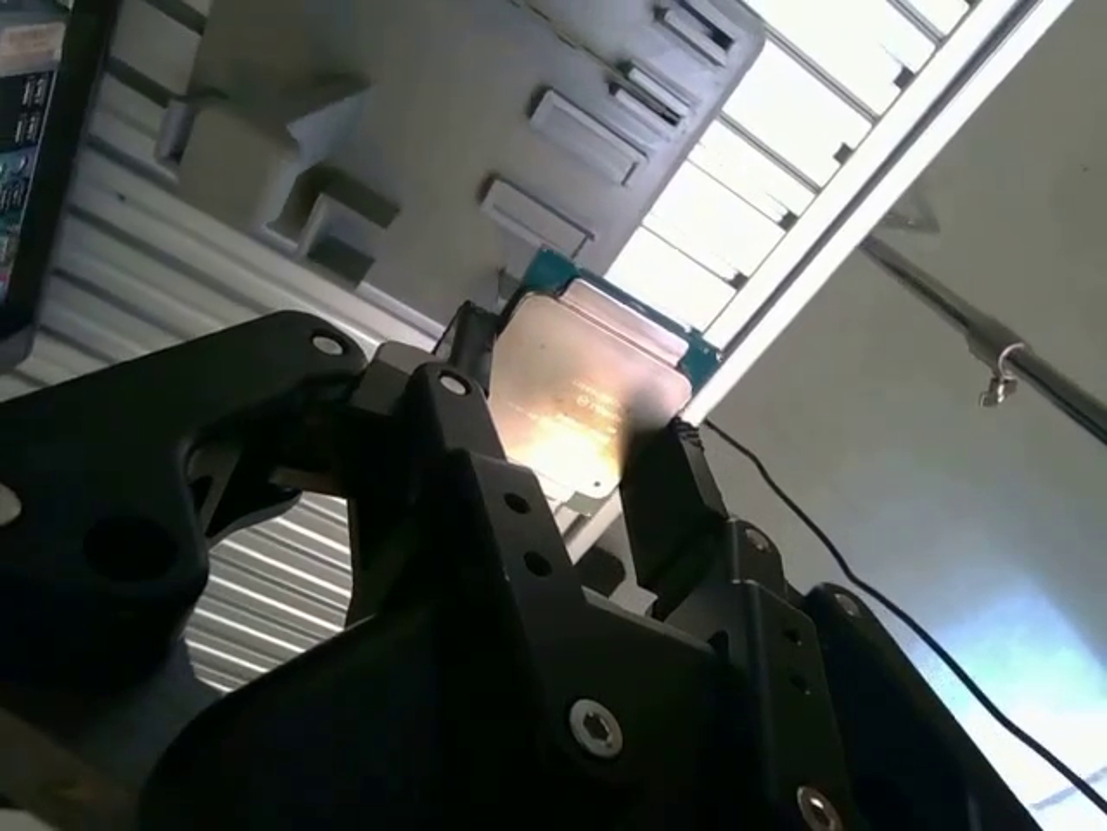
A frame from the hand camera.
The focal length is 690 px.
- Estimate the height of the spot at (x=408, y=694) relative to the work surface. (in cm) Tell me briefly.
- Relative to the work surface, the height of the spot at (x=408, y=694) is 31.3 cm.
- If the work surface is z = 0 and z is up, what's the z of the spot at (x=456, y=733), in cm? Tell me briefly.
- The spot at (x=456, y=733) is 31.6 cm above the work surface.
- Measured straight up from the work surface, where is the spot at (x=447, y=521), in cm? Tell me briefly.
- The spot at (x=447, y=521) is 29.0 cm above the work surface.
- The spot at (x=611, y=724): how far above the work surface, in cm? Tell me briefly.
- The spot at (x=611, y=724) is 31.7 cm above the work surface.
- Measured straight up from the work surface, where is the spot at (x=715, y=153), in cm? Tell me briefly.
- Relative to the work surface, the height of the spot at (x=715, y=153) is 0.0 cm.
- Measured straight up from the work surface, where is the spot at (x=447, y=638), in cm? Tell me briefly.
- Measured up from the work surface, the spot at (x=447, y=638) is at 30.5 cm.
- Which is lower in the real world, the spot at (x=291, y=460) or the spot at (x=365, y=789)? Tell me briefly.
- Of the spot at (x=291, y=460) and the spot at (x=365, y=789), the spot at (x=291, y=460) is lower.
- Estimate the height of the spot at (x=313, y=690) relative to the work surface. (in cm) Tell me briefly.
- Relative to the work surface, the height of the spot at (x=313, y=690) is 31.6 cm.
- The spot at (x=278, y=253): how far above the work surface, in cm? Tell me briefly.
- Relative to the work surface, the height of the spot at (x=278, y=253) is 0.0 cm.
